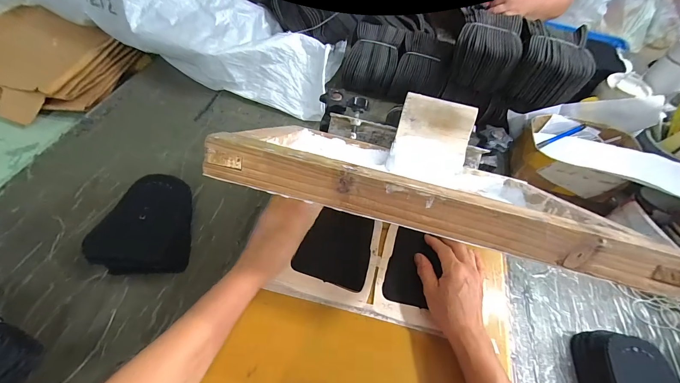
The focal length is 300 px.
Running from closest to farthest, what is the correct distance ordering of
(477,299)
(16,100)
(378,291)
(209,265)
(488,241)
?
(488,241), (477,299), (378,291), (209,265), (16,100)

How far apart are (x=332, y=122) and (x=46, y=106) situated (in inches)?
24.26

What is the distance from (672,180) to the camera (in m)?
0.49

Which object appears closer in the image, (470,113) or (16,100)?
(470,113)

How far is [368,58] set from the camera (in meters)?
0.68

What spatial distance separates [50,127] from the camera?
63.6 centimetres

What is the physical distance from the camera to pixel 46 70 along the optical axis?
72.8cm

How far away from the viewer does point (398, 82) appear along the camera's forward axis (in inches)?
26.50

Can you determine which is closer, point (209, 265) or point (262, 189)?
point (262, 189)

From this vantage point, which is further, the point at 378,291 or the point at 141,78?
the point at 141,78

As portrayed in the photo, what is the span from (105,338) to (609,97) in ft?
2.89

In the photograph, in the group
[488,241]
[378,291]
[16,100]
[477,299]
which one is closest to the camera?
[488,241]

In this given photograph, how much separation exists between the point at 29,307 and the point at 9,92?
1.727 feet

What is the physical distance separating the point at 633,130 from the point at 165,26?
0.92 m

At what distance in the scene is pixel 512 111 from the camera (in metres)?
0.63

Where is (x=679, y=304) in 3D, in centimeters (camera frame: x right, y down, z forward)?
(53.1, 17.7, 47.6)

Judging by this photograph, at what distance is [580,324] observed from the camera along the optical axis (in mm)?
447

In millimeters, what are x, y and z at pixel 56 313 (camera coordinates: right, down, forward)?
(-363, 156, 390)

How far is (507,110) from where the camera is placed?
25.07 inches

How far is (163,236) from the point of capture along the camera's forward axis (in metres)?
0.42

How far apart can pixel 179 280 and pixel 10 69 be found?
2.418ft

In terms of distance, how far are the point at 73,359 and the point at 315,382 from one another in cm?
29.3

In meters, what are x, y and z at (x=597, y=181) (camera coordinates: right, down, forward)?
(0.446, -0.018, 0.528)
